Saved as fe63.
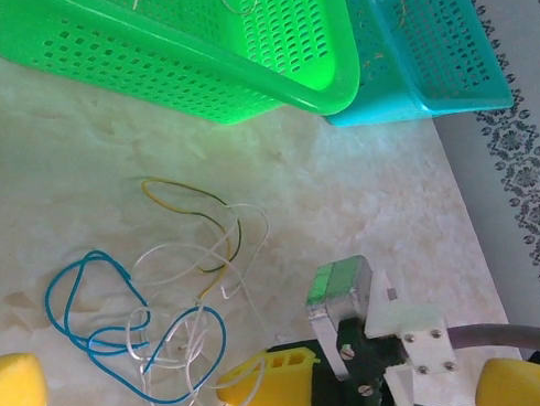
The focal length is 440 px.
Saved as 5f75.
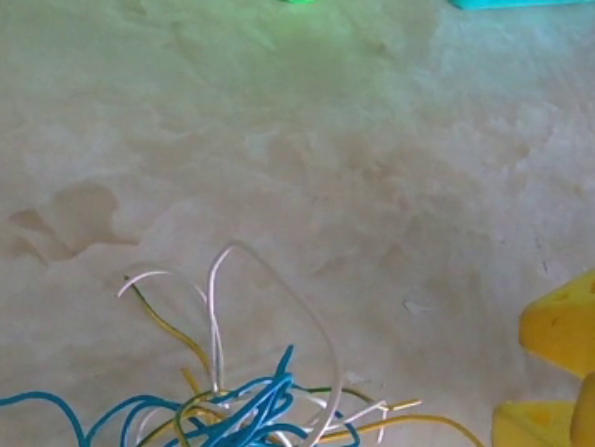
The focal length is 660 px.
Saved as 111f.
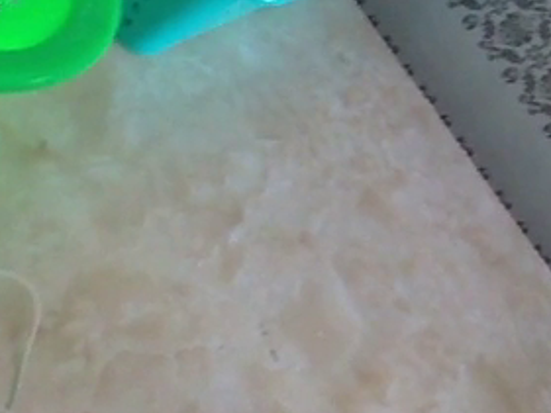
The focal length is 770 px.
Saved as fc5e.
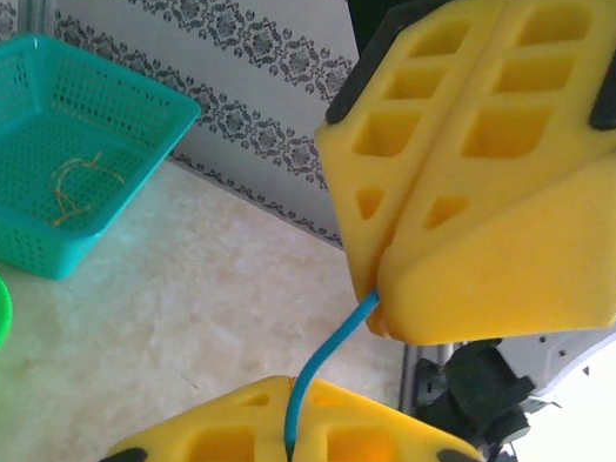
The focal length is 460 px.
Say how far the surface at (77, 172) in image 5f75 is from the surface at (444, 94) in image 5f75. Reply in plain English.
Straight-line distance, the surface at (77, 172) in image 5f75 to the surface at (444, 94) in image 5f75: 9 inches.
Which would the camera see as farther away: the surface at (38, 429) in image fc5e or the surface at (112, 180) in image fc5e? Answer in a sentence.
Of the surface at (38, 429) in image fc5e and the surface at (112, 180) in image fc5e, the one with the larger depth is the surface at (112, 180) in image fc5e.
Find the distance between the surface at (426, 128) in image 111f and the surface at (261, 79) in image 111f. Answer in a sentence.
The direct distance between the surface at (426, 128) in image 111f and the surface at (261, 79) in image 111f works out to 7 inches.
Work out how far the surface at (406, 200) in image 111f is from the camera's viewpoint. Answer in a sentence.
In camera coordinates, the surface at (406, 200) in image 111f has a depth of 22 inches.
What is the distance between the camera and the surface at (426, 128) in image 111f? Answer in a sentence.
The camera is separated from the surface at (426, 128) in image 111f by 25 inches.
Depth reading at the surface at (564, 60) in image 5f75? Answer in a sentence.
The z-distance from the camera to the surface at (564, 60) in image 5f75 is 20 inches.
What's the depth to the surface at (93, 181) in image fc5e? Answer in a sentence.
From where the picture was taken, the surface at (93, 181) in image fc5e is about 24 inches away.
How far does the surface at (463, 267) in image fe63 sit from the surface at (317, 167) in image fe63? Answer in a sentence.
As the crow flies, the surface at (317, 167) in image fe63 to the surface at (463, 267) in image fe63 is 11 inches.
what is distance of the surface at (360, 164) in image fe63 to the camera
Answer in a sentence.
Measured from the camera, the surface at (360, 164) in image fe63 is 19 inches away.
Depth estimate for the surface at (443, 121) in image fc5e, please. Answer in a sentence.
Seen from the camera, the surface at (443, 121) in image fc5e lies at a depth of 3 inches.
